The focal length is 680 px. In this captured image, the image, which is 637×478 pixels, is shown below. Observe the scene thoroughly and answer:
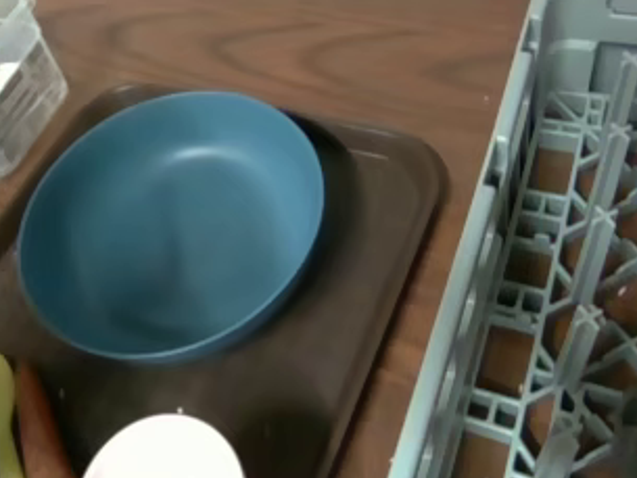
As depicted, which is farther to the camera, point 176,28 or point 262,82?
point 176,28

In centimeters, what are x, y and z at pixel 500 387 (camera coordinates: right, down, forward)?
(9.7, 7.9, 37.6)

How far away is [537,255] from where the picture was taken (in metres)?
0.409

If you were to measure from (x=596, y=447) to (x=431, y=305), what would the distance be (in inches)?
4.47

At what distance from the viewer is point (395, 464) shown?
0.887ft

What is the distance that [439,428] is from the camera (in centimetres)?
30.8

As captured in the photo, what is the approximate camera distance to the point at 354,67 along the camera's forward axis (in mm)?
536

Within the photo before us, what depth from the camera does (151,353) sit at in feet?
1.224

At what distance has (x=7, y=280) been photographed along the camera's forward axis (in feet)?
1.546

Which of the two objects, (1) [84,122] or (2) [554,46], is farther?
(1) [84,122]

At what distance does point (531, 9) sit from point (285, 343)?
9.63 inches

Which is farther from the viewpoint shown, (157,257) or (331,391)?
(157,257)

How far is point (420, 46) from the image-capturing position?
537 mm

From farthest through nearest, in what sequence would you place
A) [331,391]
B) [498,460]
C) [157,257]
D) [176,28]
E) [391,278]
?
[176,28]
[157,257]
[391,278]
[331,391]
[498,460]

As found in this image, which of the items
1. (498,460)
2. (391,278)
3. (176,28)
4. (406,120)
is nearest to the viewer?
(498,460)

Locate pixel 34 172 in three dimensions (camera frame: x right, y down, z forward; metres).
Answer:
(-0.228, -0.054, 0.525)

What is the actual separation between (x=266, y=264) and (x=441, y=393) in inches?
7.04

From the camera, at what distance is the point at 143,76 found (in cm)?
57.5

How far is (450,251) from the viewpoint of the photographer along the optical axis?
1.414ft

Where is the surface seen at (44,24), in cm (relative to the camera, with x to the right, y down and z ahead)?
(-27.1, -21.3, 64.1)

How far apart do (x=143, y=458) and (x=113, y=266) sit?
0.188 m

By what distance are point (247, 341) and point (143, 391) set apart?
0.070 m

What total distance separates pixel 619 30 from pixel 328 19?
0.787 feet
